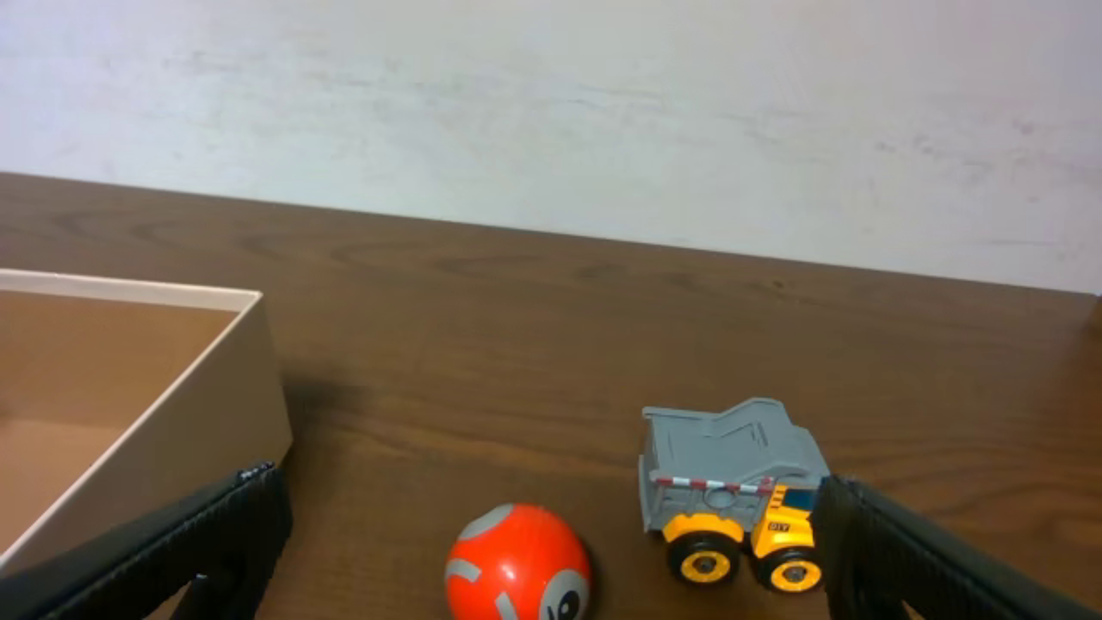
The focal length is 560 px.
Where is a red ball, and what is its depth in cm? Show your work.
Location: (519, 565)
Edge pixels: (448, 562), (588, 562)
Size in pixels = 588 − 448 = 140 px
True size ≈ 5.5 cm
Depth = focal length × true size ÷ size in pixels = 560 × 5.5 ÷ 140 = 22.0 cm
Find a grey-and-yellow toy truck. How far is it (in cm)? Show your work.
Location: (732, 465)
Edge pixels: (726, 579), (737, 405)
Size in pixels = √((737 − 726)² + (579 − 405)²) = 174 px
True size ≈ 8.1 cm
Depth = focal length × true size ÷ size in pixels = 560 × 8.1 ÷ 174 = 26.1 cm
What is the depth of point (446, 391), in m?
0.373
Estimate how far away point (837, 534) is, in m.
0.087
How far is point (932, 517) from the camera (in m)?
0.313
